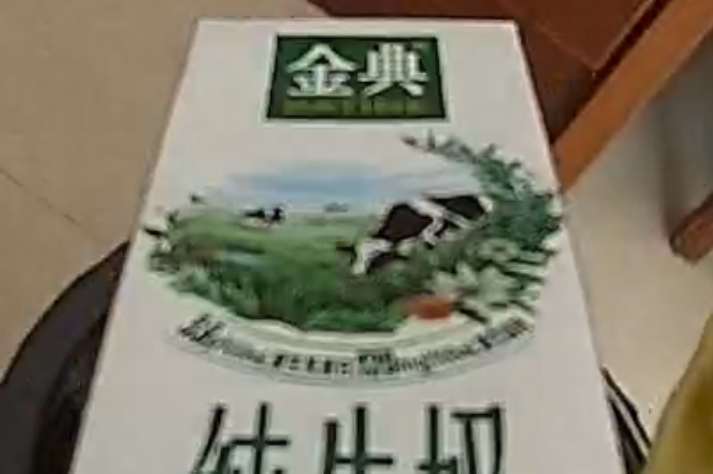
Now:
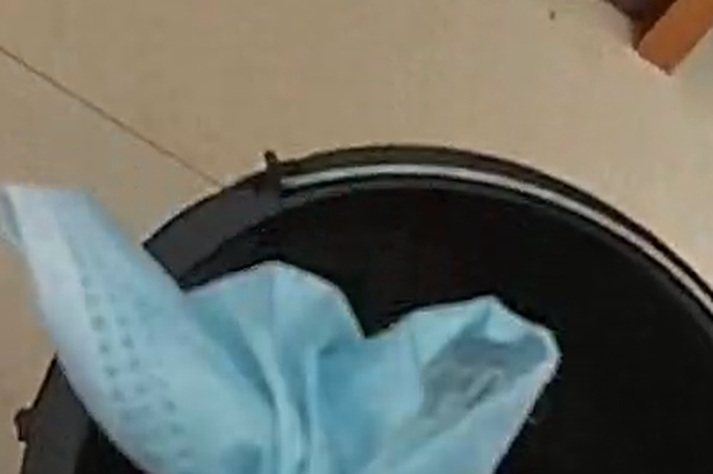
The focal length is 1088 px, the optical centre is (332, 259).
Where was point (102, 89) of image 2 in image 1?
[41, 178]
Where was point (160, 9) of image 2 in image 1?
[98, 111]
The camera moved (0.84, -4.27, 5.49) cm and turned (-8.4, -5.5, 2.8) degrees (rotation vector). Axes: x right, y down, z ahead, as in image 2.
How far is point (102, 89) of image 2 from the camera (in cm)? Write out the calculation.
In image 1: (41, 178)
Lens distortion: too large to triangulate
Estimated depth ~ 58.5 cm
